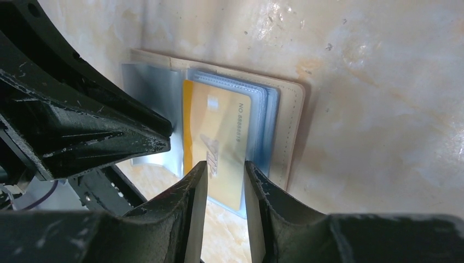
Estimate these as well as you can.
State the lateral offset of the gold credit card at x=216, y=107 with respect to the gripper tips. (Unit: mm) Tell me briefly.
5 millimeters left, more or less.
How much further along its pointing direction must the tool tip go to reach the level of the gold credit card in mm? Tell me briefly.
27 millimeters or so.
